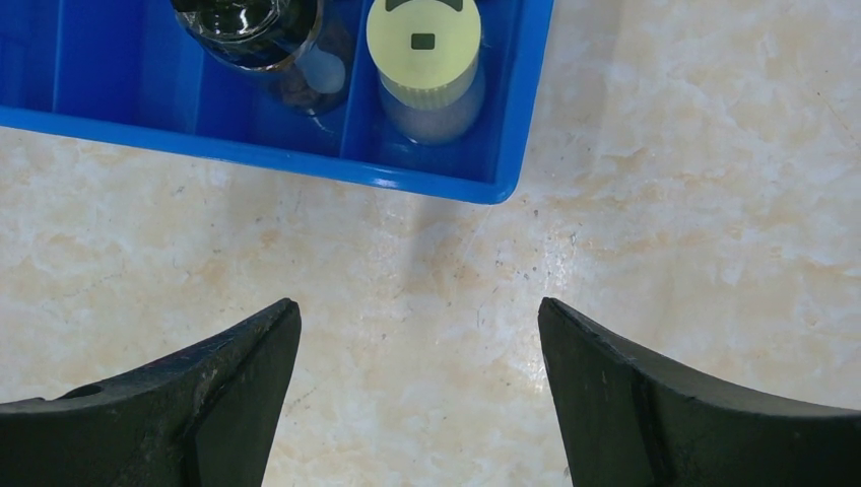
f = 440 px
Looking down the gripper's axis, the fingertips are behind the tall bottle located at (282, 40) by 10.9 centimetres.
The side of the gripper that the tall bottle located at (282, 40) is on is the left.
